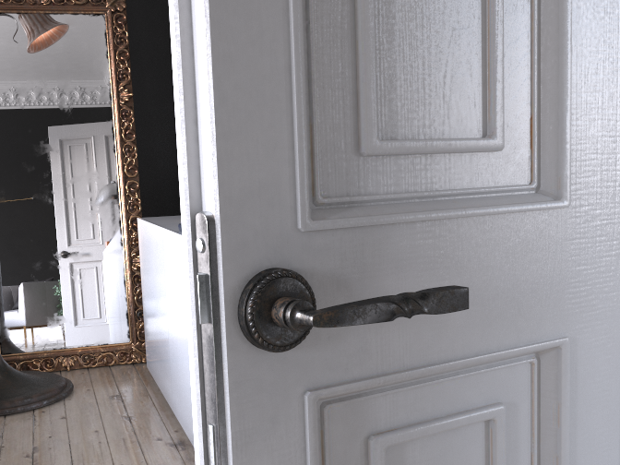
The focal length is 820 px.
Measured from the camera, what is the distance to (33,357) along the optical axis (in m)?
4.62

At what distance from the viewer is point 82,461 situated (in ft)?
10.4

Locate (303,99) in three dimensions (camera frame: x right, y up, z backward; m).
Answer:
(-0.01, 0.12, -0.77)

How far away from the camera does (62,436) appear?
348cm

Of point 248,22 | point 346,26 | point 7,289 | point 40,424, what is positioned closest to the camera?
point 248,22

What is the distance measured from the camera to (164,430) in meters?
3.53

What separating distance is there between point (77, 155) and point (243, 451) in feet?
13.9

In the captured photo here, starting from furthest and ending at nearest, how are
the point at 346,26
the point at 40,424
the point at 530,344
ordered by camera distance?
the point at 40,424, the point at 530,344, the point at 346,26

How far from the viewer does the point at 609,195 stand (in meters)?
1.03

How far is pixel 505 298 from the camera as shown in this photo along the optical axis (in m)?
0.94

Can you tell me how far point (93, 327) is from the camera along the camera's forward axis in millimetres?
4754

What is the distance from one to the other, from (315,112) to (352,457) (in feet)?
1.18

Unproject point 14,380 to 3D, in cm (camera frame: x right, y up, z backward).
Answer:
(-150, -75, -408)

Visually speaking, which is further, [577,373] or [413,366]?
[577,373]

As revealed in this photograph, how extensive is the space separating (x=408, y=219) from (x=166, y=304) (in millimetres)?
2883

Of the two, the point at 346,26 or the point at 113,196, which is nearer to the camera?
the point at 346,26

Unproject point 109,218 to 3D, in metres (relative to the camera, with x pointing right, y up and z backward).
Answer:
(-1.18, 0.08, -4.80)

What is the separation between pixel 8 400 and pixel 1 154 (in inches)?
58.8

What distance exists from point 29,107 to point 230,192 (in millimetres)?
4282

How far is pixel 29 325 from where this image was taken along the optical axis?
15.2 feet

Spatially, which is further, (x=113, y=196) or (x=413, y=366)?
(x=113, y=196)

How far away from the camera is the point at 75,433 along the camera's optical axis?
139 inches

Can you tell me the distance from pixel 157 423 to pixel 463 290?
308 centimetres
